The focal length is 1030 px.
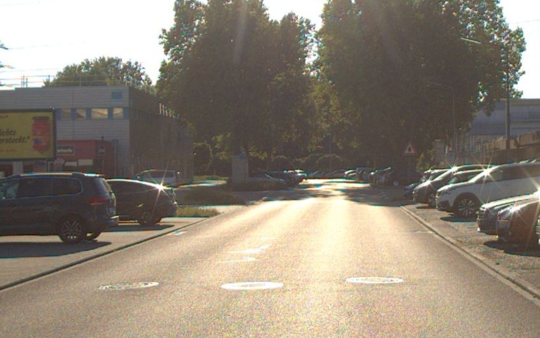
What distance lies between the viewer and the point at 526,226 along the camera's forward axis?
1971 cm

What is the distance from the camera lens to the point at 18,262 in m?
20.5

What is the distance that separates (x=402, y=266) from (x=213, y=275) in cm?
351

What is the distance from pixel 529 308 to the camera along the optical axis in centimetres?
1182

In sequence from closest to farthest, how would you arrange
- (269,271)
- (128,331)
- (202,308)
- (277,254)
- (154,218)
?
(128,331) < (202,308) < (269,271) < (277,254) < (154,218)

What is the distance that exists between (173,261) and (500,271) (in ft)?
21.6

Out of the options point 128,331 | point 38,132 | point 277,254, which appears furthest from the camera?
point 38,132

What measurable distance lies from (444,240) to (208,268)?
9.32m

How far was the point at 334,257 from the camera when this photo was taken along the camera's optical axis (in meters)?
19.6

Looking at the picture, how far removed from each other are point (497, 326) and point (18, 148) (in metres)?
54.3

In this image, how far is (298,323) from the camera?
1064 cm

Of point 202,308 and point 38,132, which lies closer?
point 202,308

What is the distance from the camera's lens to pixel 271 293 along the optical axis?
1343cm

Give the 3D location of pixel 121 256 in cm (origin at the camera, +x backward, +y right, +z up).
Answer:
(-2203, -311, -176)

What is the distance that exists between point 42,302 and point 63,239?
37.5 feet

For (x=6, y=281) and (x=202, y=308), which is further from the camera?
(x=6, y=281)

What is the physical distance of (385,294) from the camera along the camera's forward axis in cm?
1310

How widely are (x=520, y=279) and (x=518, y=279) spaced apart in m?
0.04

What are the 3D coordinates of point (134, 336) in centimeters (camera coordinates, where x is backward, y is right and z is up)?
(-1009, -130, -154)

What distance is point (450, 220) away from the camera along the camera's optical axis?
33.2 metres

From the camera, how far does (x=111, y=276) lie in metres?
17.3

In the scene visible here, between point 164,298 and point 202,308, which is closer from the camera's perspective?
point 202,308

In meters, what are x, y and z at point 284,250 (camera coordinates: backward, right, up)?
(-21.24, 0.30, -1.60)
